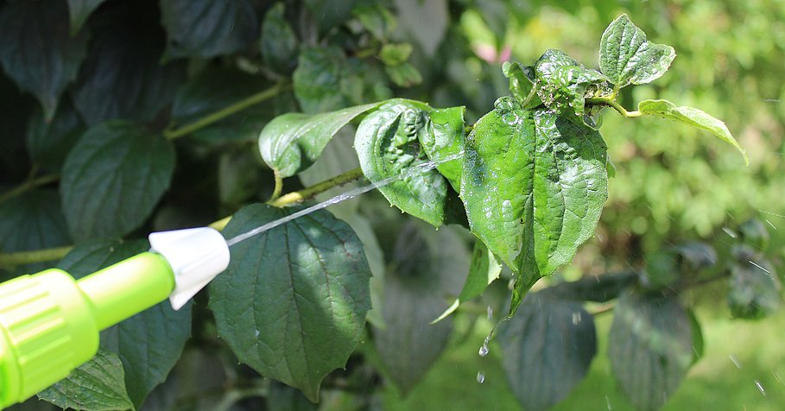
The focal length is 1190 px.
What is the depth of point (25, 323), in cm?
31.9
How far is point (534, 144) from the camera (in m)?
0.39
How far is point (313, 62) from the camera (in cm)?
57.0
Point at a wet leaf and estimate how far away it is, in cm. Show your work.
Position in the image: (532, 187)
Endpoints: (513, 312), (527, 110)
Apparent size = √((527 - 513)² + (312 - 110)²) = 202 px
True size ≈ 6.5 cm
Depth = focal length × true size / apparent size = 1190 × 6.5 / 202 = 38.3 cm
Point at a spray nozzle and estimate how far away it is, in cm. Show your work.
Position in the image: (191, 259)
Endpoints: (180, 307), (197, 228)
Apparent size = √((197 - 180)² + (307 - 228)²) = 81 px
True size ≈ 2.4 cm
Depth = focal length × true size / apparent size = 1190 × 2.4 / 81 = 35.3 cm
